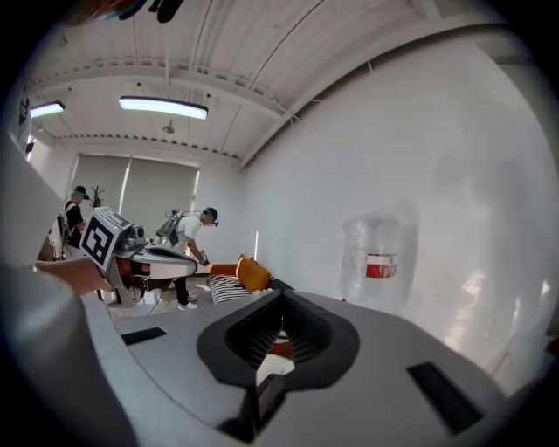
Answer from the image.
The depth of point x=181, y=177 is 2.3 m.
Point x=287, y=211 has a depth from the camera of 1.4 m.
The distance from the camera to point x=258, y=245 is 1.9 m.
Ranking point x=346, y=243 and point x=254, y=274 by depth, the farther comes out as point x=254, y=274.
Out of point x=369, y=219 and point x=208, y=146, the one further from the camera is point x=208, y=146.
